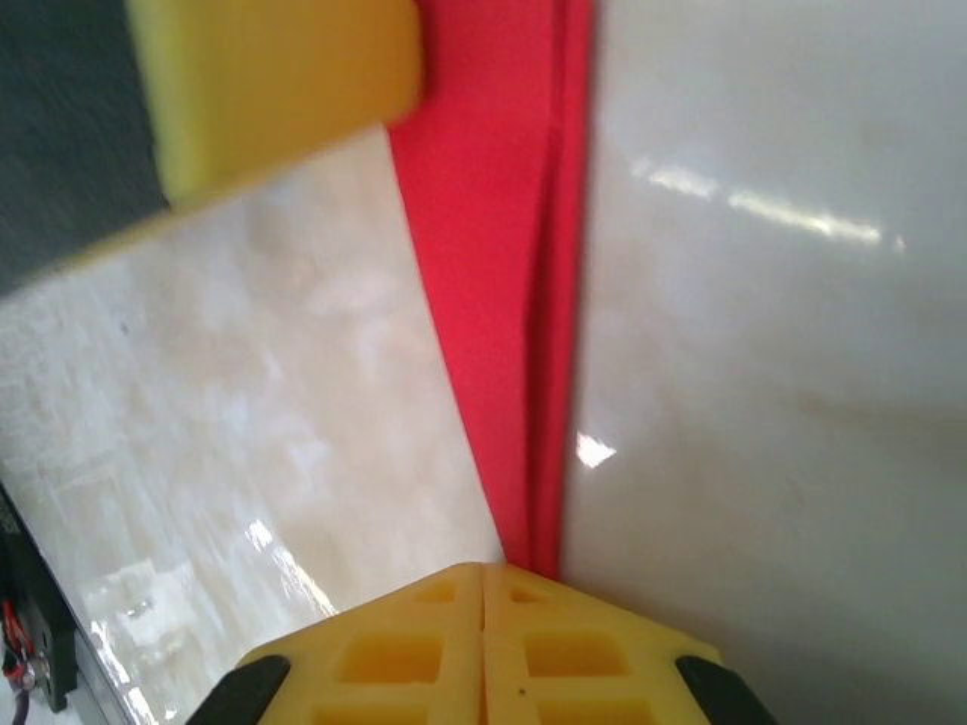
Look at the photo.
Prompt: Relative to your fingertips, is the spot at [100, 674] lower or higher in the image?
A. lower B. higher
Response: A.

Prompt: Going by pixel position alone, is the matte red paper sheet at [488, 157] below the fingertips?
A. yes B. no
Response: B.

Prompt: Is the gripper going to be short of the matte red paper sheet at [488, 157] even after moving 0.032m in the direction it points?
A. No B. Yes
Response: A.

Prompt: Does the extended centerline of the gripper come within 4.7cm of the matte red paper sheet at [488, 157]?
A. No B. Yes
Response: A.

